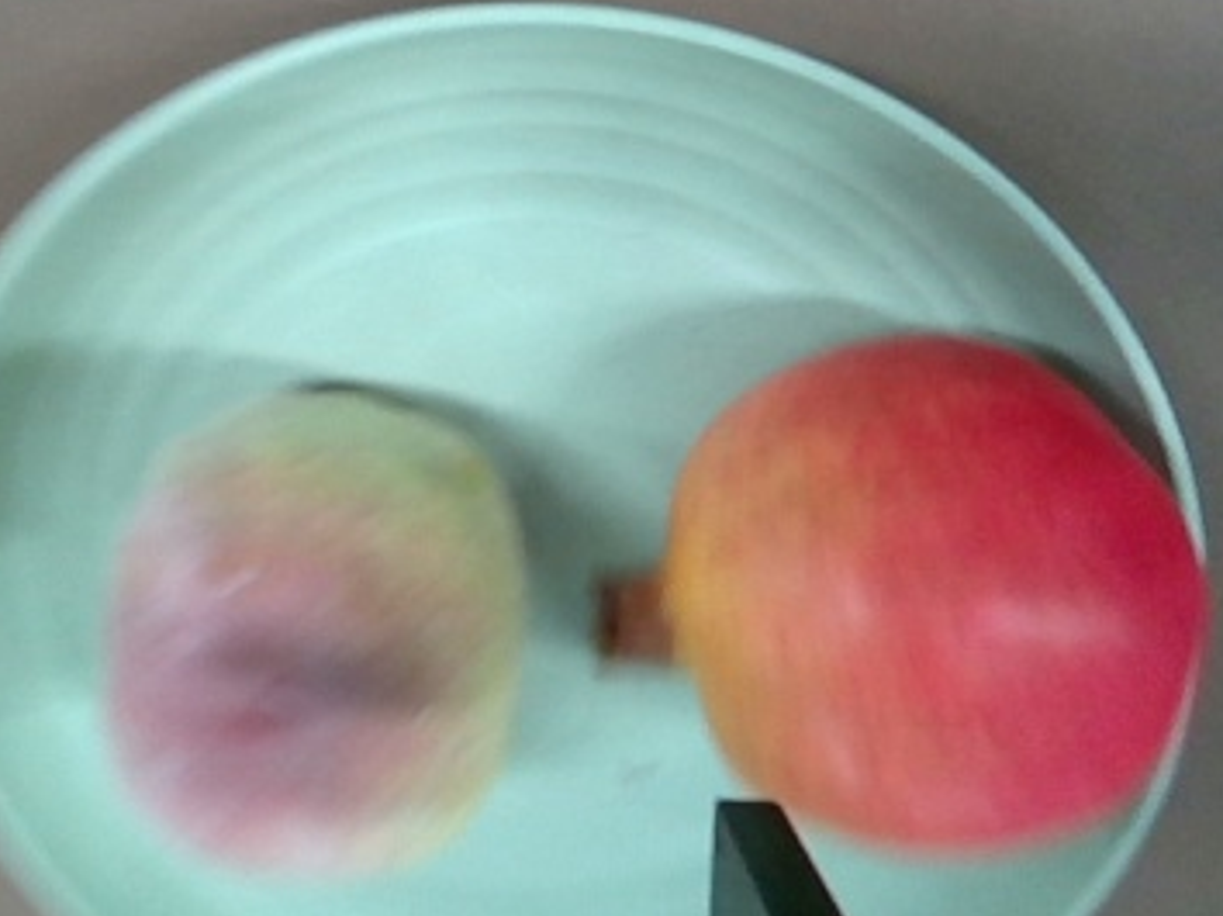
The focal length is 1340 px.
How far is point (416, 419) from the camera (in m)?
0.24
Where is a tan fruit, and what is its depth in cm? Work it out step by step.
Position in the image: (319, 634)
Endpoints: (317, 388), (317, 872)
Apparent size = 872 - 388 = 484 px
Physical size ~ 8.0 cm
Distance = focal length * physical size / apparent size = 1340 * 8.0 / 484 = 22.1 cm
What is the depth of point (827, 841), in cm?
25.6
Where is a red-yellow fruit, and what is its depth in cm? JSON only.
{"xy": [927, 596], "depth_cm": 18.6}
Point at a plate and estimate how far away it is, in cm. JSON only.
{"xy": [513, 271], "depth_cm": 23.5}
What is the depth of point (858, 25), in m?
0.22
